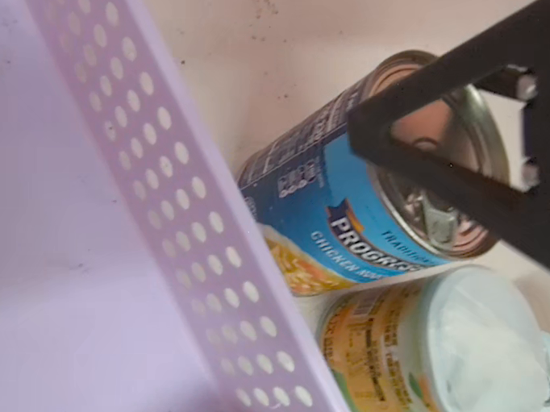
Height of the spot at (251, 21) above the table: 0.0cm
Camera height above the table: 25.0cm
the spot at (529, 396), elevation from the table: 8.3cm
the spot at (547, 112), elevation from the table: 17.7cm
